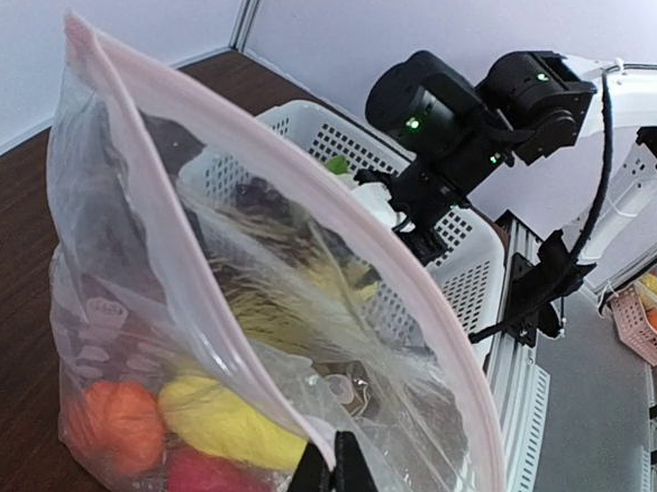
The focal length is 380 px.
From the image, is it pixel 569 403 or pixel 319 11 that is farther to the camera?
pixel 319 11

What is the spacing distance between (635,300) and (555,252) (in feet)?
1.252

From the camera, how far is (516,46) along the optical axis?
0.548 meters

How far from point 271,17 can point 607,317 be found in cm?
99.5

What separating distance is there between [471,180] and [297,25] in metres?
0.596

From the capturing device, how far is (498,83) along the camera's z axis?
0.262 metres

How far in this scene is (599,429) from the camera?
481mm

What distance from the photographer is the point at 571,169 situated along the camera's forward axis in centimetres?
63.3

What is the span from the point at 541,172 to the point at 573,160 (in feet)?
0.234

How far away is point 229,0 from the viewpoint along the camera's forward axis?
638mm

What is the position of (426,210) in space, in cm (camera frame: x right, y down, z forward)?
(8.4, -3.1, 31.8)

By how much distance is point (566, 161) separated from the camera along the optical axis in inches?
24.75

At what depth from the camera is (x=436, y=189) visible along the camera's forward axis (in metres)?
0.307

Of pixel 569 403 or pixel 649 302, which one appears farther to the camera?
pixel 649 302

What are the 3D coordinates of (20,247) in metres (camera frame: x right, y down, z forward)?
(-0.336, 0.000, 0.319)

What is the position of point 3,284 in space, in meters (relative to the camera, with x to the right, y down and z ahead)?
(-0.335, 0.038, 0.289)

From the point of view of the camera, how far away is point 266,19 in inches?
27.89

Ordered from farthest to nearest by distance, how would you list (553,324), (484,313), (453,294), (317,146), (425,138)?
(553,324) > (317,146) > (453,294) > (484,313) > (425,138)

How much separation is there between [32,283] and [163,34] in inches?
18.97

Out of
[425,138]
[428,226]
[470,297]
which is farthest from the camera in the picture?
[470,297]

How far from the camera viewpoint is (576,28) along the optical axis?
47.8cm

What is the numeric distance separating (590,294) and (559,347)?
24.3 cm

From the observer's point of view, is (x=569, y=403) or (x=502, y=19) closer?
(x=569, y=403)
